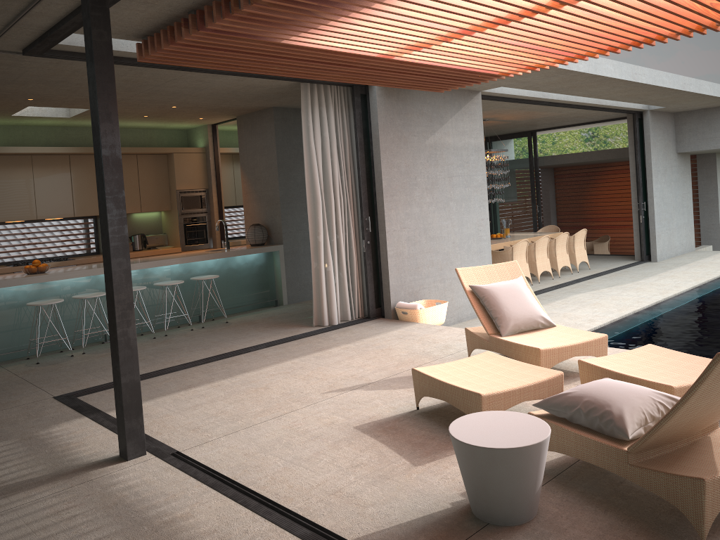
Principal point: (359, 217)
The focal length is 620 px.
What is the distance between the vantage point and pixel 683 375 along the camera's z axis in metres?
3.92

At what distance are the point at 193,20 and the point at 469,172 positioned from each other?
17.4 feet

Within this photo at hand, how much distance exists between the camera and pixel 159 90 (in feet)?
24.1

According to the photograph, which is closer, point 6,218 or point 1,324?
point 1,324

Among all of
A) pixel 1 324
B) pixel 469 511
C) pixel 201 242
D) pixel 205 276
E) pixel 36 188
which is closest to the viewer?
pixel 469 511

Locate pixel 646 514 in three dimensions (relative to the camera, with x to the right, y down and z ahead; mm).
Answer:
(1306, 1352, 2833)

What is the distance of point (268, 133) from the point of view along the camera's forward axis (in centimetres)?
933

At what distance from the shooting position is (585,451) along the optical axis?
3.06 metres

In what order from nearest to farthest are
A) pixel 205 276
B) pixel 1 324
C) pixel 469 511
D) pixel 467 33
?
pixel 469 511
pixel 467 33
pixel 1 324
pixel 205 276

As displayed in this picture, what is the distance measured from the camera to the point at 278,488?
11.0 ft

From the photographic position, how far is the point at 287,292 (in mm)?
9302

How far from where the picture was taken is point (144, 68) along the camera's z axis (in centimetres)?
619

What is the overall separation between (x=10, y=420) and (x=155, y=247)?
591cm

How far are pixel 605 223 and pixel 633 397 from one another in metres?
16.8

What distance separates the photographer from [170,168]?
10.4m

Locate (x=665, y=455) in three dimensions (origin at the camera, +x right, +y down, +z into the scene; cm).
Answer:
(145, 112, 294)

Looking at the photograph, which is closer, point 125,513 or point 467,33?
point 125,513

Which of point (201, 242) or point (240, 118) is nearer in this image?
point (240, 118)

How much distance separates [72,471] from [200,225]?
7.10m

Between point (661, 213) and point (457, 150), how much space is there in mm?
7240

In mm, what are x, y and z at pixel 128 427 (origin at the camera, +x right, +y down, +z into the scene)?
(-1426, 1292, 3824)

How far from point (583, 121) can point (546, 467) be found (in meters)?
12.9

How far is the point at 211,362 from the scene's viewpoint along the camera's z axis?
620 cm
